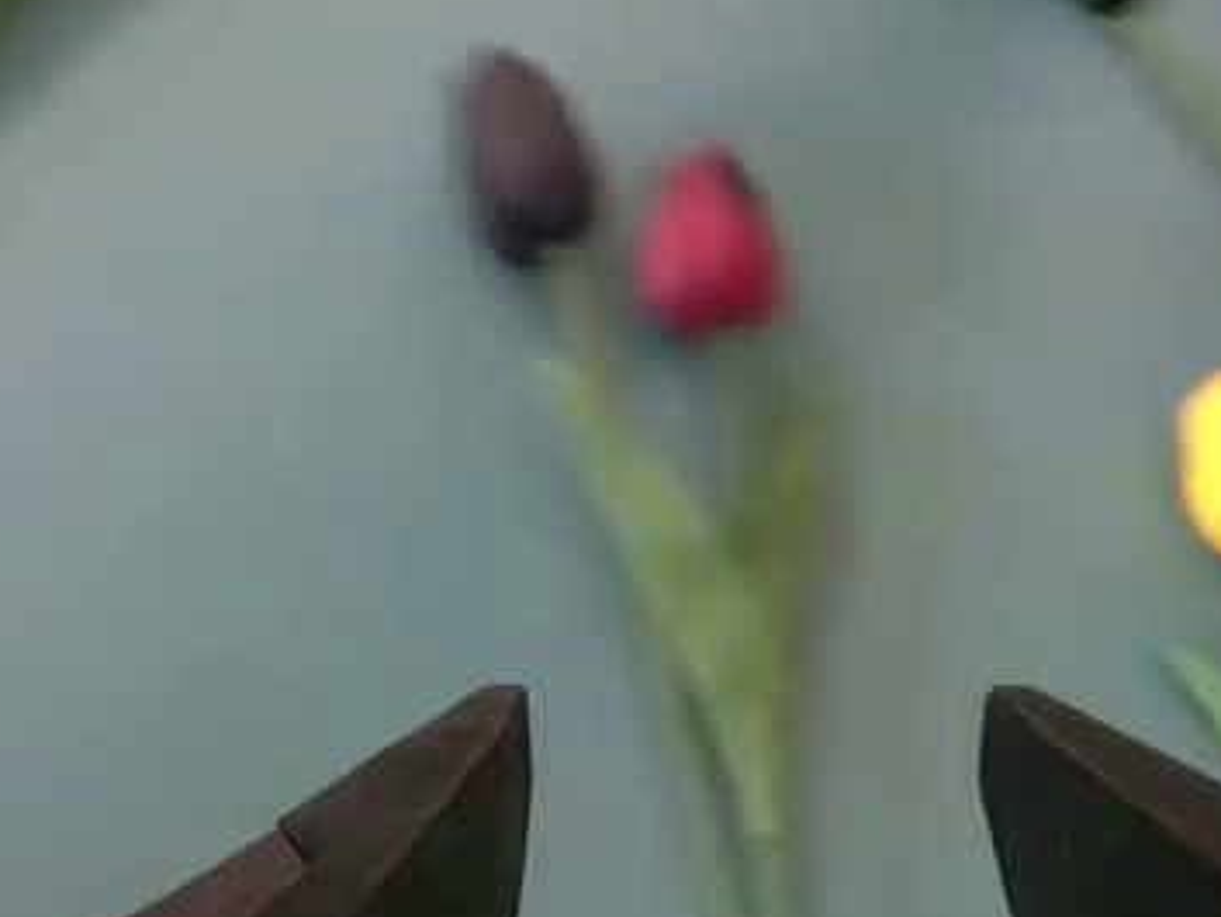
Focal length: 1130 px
**Is the black tulip at x=527, y=150 too big across to fit between gripper fingers set to 0.6 in?**
yes

**width of the red tulip at x=707, y=247 less than 1.8 in?**
yes

**How should the red tulip at x=707, y=247 be displaced, using the camera's left/right, up/down and forward/back directions, so that it sits where the black tulip at x=527, y=150 is? Report lengths in inches.**
left: 1.5, then up: 0.8, then back: 0.1

